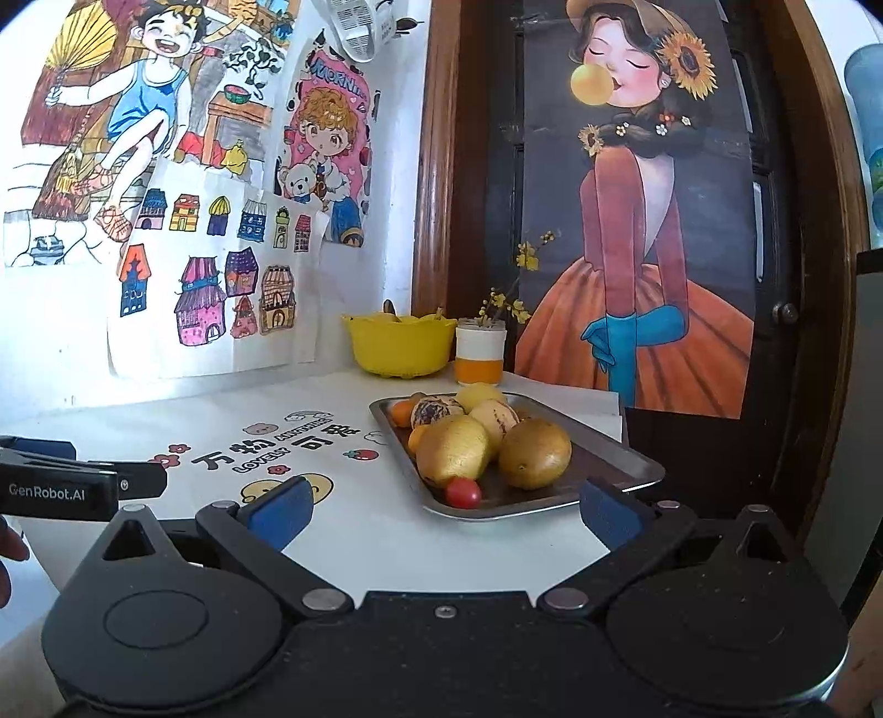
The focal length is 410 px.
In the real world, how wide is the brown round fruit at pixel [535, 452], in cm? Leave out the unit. 5.1
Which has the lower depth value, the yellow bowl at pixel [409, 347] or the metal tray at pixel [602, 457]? metal tray
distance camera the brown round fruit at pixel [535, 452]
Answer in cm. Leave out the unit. 27.9
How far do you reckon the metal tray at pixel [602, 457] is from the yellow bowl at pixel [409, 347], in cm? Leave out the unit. 38.0
